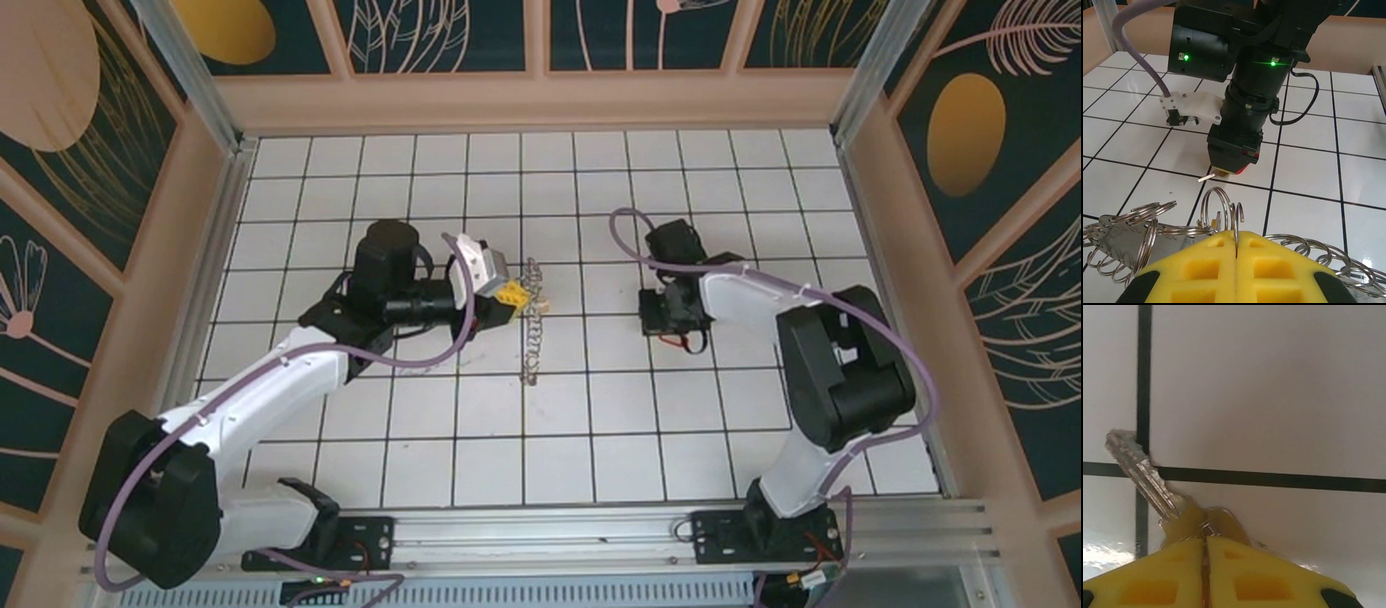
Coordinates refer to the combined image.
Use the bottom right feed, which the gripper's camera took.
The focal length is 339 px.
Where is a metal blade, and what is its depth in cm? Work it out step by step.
Location: (1145, 471)
Opposite edges: (1112, 430), (1178, 517)
Apparent span = √((1178 - 1112)² + (517 - 430)²) = 109 px
True span ≈ 3.1 cm
Distance from the camera = focal length × true span / apparent span = 339 × 3.1 / 109 = 9.6 cm
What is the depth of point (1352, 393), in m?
0.090
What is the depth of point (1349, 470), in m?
0.093
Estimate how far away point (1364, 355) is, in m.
0.088
